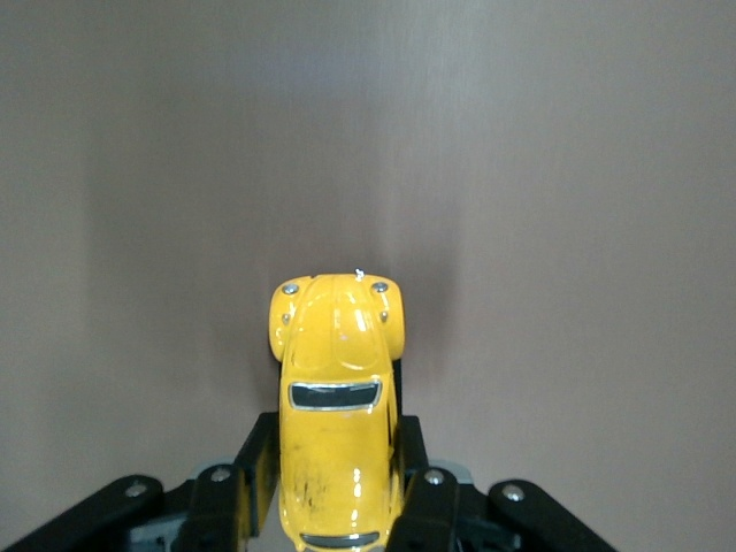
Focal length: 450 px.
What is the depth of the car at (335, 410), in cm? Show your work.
Real span ≈ 3.8 cm
Edges: (280, 410), (398, 410)
Span in the image = 398 - 280 = 118 px
Distance from the camera = focal length · real span / span in the image = 450 · 3.8 / 118 = 14.5 cm
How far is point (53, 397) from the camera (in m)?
0.168
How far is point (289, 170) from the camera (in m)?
0.168
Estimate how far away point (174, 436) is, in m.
0.171
